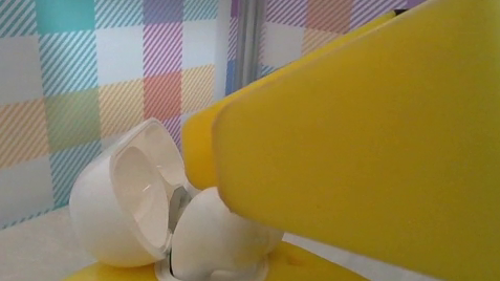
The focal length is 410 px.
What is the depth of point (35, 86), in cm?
56.3
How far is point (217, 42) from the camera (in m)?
0.814
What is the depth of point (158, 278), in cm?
6.8
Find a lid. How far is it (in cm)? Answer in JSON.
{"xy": [135, 184], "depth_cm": 7.7}
